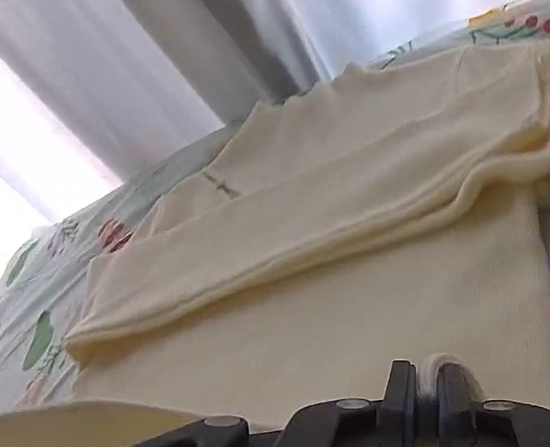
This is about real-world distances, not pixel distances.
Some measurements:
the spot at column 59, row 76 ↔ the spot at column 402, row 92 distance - 44 centimetres
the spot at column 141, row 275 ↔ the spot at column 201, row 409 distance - 17 centimetres
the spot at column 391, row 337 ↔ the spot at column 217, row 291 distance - 15 centimetres
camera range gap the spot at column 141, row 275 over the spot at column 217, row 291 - 9 centimetres
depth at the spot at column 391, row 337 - 28 centimetres
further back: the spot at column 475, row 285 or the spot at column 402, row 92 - the spot at column 402, row 92
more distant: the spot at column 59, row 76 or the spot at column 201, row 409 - the spot at column 59, row 76
